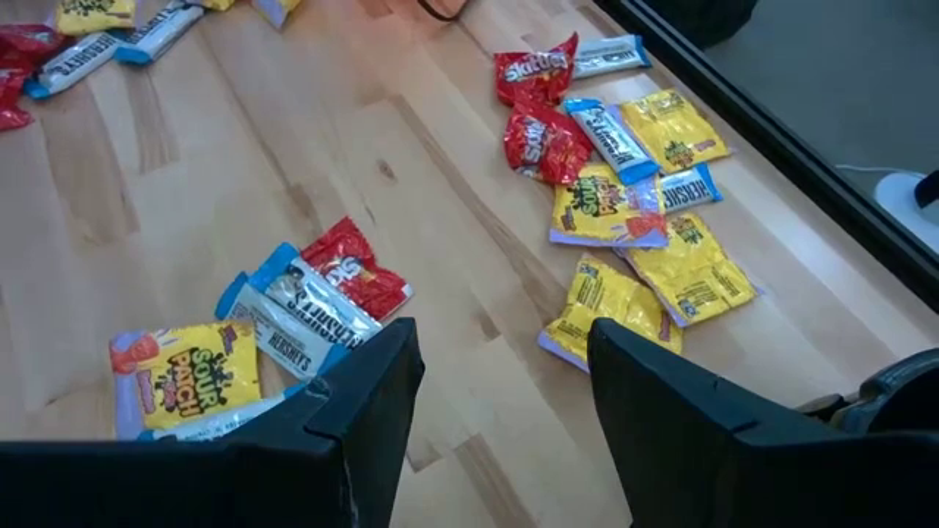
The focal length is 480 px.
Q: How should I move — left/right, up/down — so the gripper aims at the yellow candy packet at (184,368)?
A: 177 mm left; 101 mm down
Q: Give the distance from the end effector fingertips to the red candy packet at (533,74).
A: approximately 343 mm
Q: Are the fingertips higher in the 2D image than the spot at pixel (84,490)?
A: yep
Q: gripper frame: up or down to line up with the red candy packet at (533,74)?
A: up
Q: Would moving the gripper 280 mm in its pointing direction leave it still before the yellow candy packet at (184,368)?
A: nope
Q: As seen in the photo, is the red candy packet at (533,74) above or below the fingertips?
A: above
